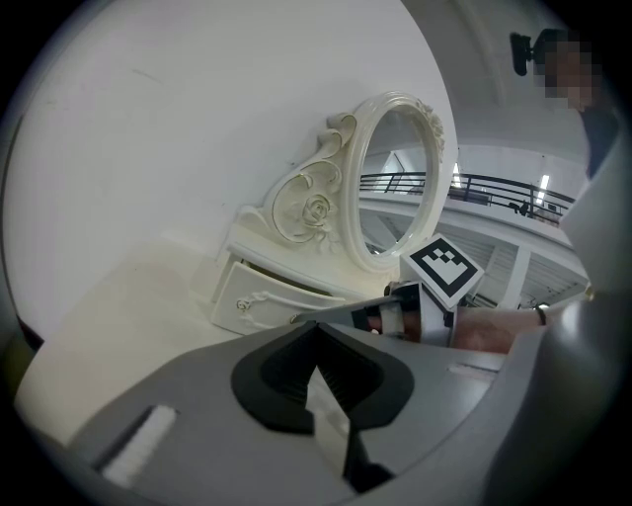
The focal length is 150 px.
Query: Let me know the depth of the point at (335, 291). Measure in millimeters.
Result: 221
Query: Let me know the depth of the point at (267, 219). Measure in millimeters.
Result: 261
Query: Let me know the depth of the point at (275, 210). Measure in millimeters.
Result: 259
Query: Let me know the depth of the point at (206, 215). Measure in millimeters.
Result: 234
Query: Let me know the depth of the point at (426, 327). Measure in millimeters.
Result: 85
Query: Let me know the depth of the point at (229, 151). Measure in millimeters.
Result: 218
